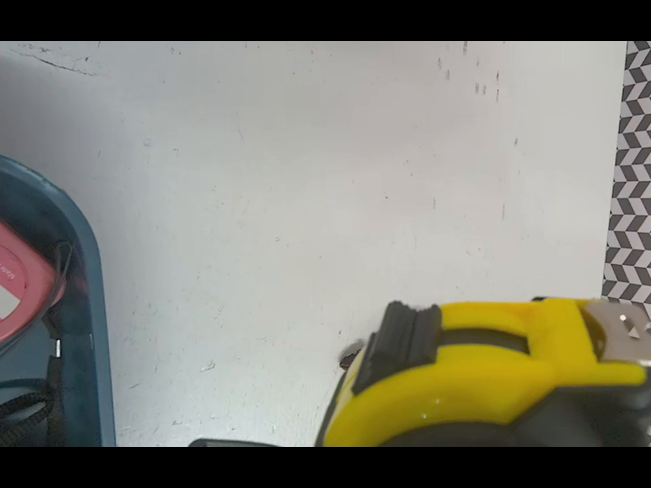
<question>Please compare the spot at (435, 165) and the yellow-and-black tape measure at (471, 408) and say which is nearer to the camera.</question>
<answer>the yellow-and-black tape measure at (471, 408)</answer>
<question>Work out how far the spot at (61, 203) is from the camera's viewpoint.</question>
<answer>24.8 centimetres</answer>
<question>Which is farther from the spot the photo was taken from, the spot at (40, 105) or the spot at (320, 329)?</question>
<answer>the spot at (320, 329)</answer>
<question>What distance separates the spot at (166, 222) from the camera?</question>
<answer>33.8 centimetres</answer>
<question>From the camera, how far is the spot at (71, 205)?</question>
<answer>25.1 centimetres</answer>
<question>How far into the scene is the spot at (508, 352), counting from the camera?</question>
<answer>8.7 centimetres</answer>
